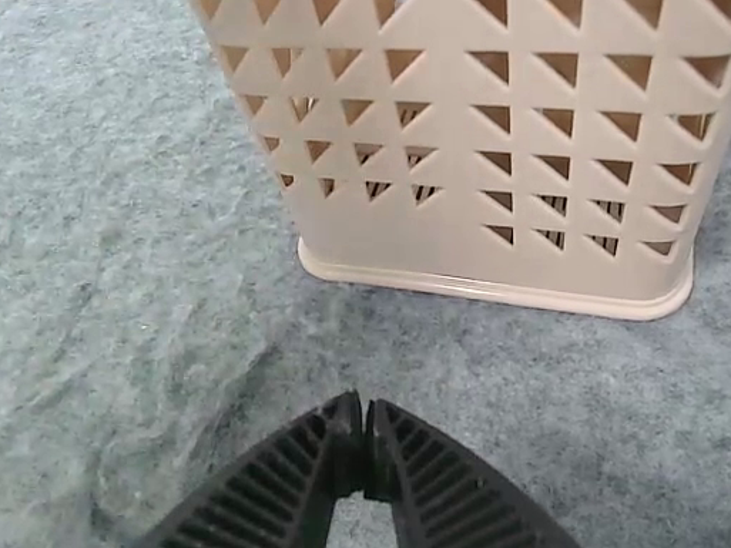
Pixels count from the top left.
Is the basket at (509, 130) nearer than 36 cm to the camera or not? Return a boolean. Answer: True
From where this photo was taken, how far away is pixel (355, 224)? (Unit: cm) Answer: Close to 21.4 cm.
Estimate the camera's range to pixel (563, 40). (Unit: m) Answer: Close to 0.139 m.
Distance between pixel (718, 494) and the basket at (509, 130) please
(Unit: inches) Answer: About 4.5 in apart.
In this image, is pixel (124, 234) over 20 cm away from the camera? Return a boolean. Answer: True
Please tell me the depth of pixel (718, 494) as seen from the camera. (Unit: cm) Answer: About 16.7 cm.
